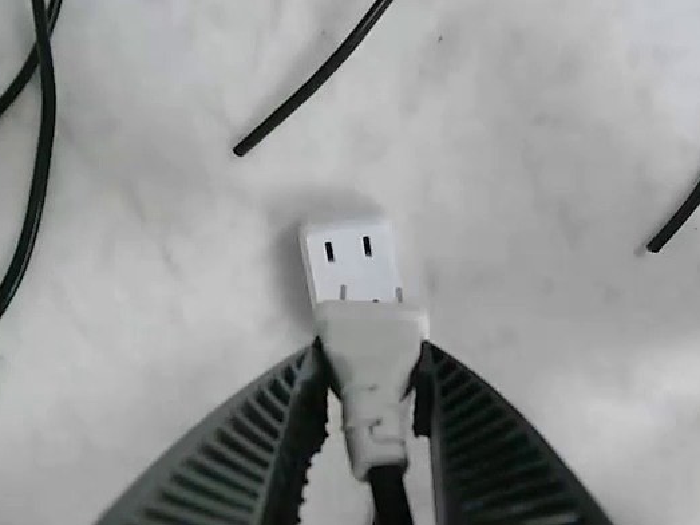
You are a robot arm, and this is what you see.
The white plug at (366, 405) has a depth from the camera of 0.112m.
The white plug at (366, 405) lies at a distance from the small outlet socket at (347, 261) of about 0.105m.
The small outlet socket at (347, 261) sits 0.214m from the camera.
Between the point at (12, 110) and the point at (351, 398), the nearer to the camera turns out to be the point at (351, 398).
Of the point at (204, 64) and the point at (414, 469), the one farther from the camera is the point at (414, 469).
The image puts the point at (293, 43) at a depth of 0.204m.
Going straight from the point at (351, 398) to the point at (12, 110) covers 0.162m.
